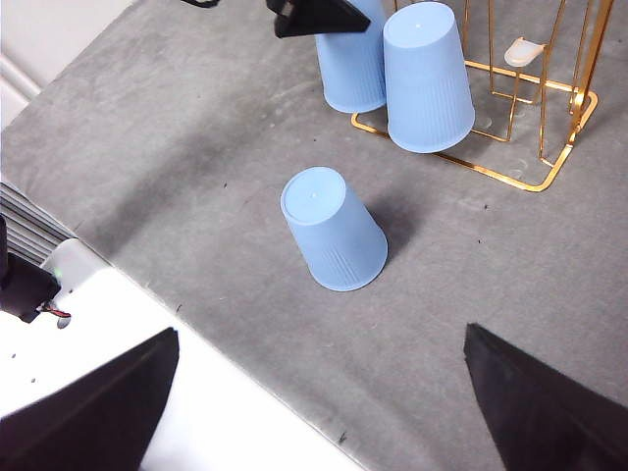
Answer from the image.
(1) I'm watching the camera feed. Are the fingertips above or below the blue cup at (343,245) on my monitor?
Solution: below
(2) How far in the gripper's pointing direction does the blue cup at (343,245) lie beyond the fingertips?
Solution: approx. 238 mm
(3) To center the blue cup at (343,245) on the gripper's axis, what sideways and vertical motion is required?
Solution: 18 mm right, 71 mm down
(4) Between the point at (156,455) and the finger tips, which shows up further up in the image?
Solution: the finger tips
